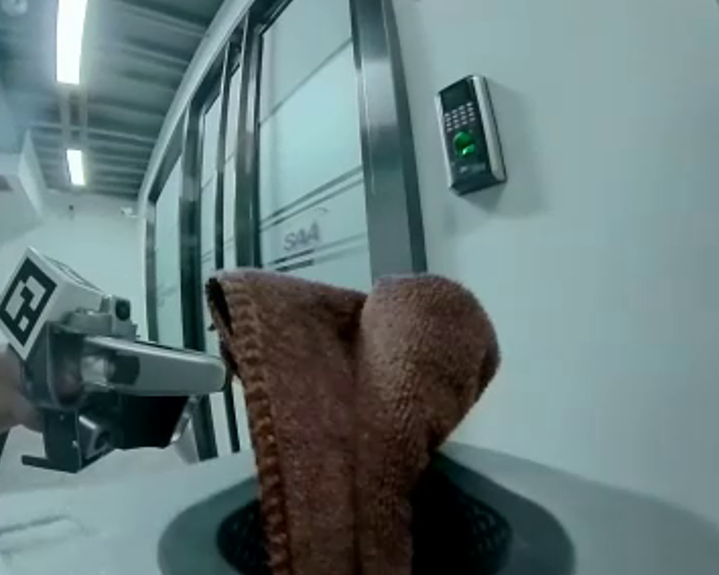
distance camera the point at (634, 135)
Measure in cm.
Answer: 28.1 cm.
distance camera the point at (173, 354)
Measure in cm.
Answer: 19.5 cm.
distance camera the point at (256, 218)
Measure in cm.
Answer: 117.2 cm.
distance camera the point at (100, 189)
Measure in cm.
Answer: 398.9 cm.
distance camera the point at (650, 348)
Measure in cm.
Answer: 28.0 cm.
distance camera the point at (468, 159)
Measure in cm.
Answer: 42.6 cm.
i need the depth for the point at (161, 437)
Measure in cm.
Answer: Roughly 22.4 cm from the viewpoint.
